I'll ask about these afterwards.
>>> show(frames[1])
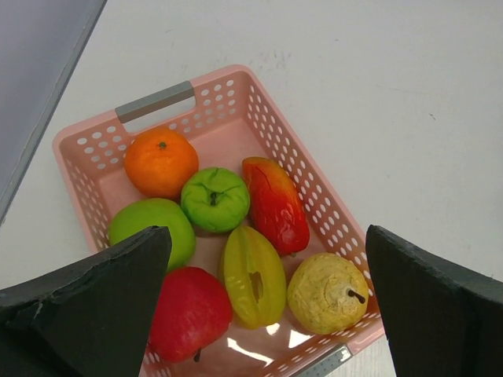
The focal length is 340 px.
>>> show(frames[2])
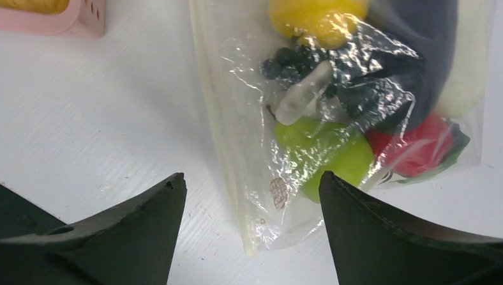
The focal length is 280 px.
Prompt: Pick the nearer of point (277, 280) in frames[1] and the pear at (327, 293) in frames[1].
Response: pear at (327, 293) in frames[1]

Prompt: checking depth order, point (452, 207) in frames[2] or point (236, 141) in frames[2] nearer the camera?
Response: point (236, 141) in frames[2]

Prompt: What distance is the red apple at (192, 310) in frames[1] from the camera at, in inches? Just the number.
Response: 10.7

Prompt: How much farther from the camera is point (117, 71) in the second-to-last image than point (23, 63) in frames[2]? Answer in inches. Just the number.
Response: 10.4

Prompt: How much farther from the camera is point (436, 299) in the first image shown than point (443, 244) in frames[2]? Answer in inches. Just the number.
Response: 1.1

